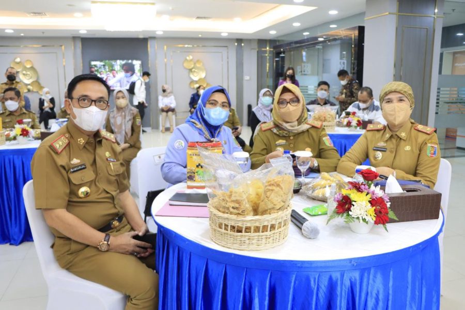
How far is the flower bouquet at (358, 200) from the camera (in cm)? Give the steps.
Edge pixels: (327, 219), (397, 219)
True size ≈ 28.6 cm
Size in the image = 397 − 327 = 70 px
Focal length ≈ 370 px
Distance = focal length × true size / size in the image = 370 × 28.6 / 70 = 151.2 cm
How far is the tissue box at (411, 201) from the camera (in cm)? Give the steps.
Edge pixels: (387, 195), (441, 195)
True size ≈ 24.4 cm
Size in the image = 441 − 387 = 54 px
Distance = focal length × true size / size in the image = 370 × 24.4 / 54 = 167.2 cm
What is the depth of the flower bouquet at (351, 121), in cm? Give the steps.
Edge pixels: (341, 120), (362, 120)
True size ≈ 29.0 cm
Size in the image = 362 − 341 = 21 px
Distance = focal length × true size / size in the image = 370 × 29.0 / 21 = 511.0 cm
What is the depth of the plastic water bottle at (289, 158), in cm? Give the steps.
Edge pixels: (287, 150), (293, 165)
True size ≈ 9.4 cm
Size in the image = √((293 − 287)² + (165 − 150)²) = 16 px
Distance = focal length × true size / size in the image = 370 × 9.4 / 16 = 217.4 cm
